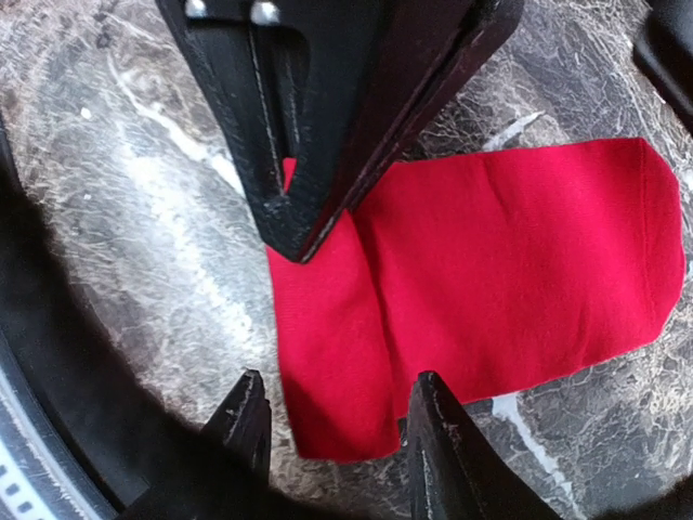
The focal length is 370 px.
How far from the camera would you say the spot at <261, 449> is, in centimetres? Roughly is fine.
7 cm
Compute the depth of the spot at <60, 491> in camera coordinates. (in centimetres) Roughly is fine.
11 cm
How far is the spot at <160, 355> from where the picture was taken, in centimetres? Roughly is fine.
11 cm
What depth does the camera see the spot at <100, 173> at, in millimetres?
113 mm
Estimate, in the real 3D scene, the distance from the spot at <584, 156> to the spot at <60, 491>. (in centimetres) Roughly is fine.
25 cm
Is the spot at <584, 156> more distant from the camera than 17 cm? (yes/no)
no
